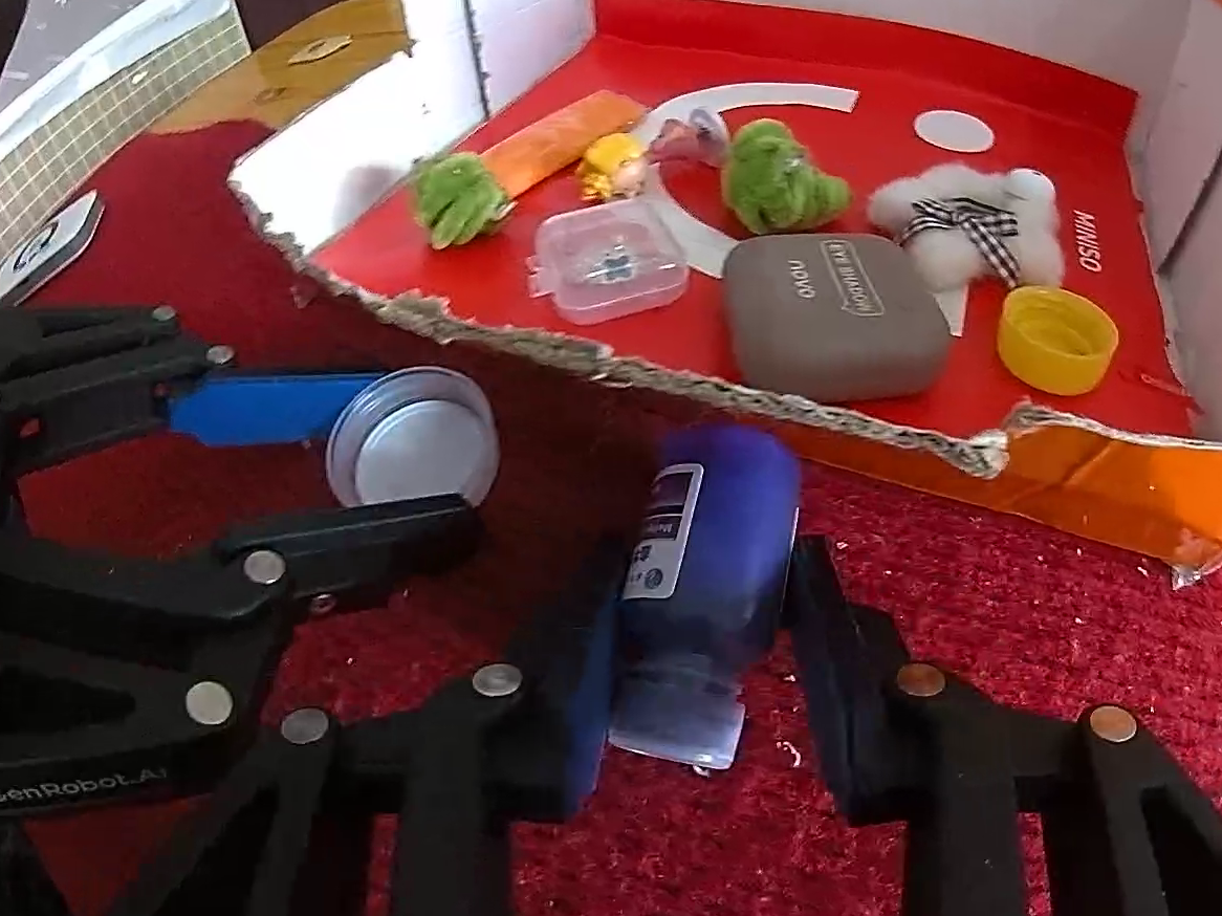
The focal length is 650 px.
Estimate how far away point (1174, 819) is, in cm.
4.6
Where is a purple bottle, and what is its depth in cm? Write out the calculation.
Pixel: (714, 542)
Edges: (626, 573), (780, 613)
Apparent size = √((780 - 626)² + (613 - 573)²) = 159 px
Real size ≈ 2.5 cm
Depth = focal length × real size / apparent size = 650 × 2.5 / 159 = 10.2 cm
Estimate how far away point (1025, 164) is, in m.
0.21
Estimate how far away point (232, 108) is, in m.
0.31
